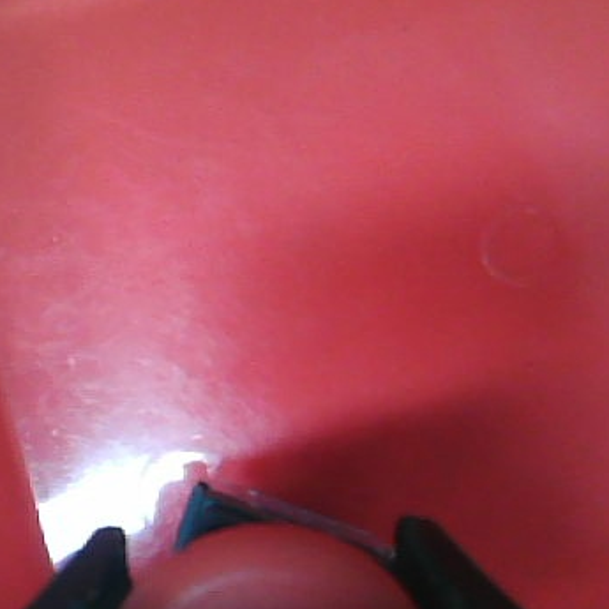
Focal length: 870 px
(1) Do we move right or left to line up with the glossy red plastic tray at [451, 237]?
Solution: right
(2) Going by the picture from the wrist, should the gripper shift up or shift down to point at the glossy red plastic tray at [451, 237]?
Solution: up
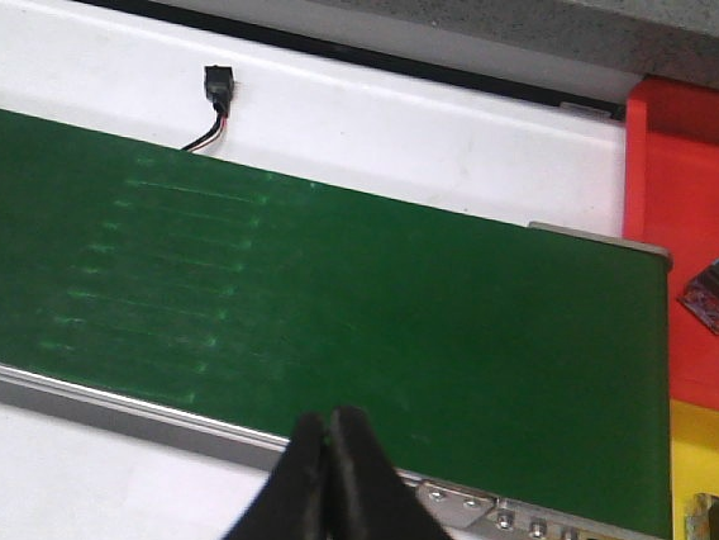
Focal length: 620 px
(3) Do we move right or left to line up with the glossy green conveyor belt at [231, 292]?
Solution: left
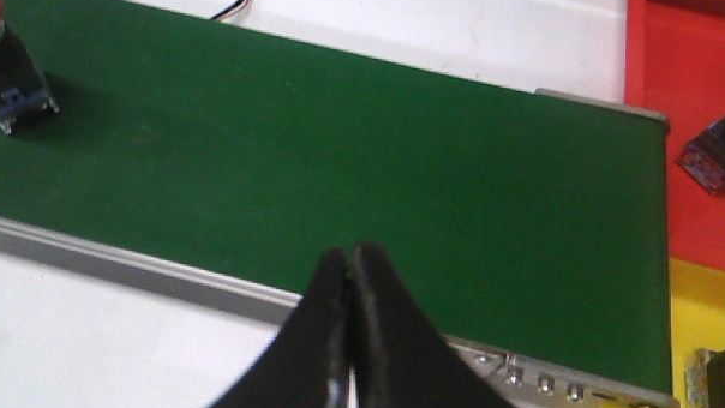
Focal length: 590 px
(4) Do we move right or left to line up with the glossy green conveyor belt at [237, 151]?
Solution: left
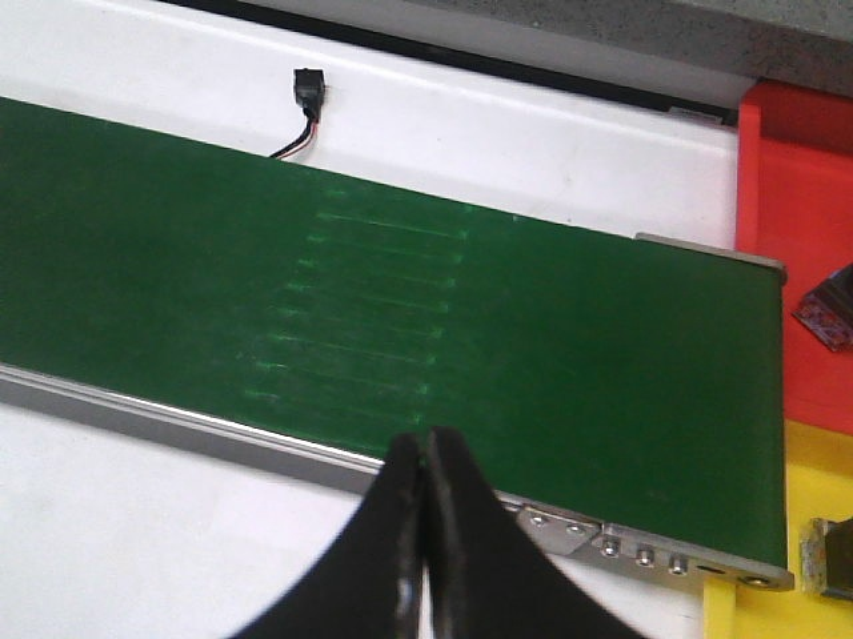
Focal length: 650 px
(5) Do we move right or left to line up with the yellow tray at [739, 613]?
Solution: right
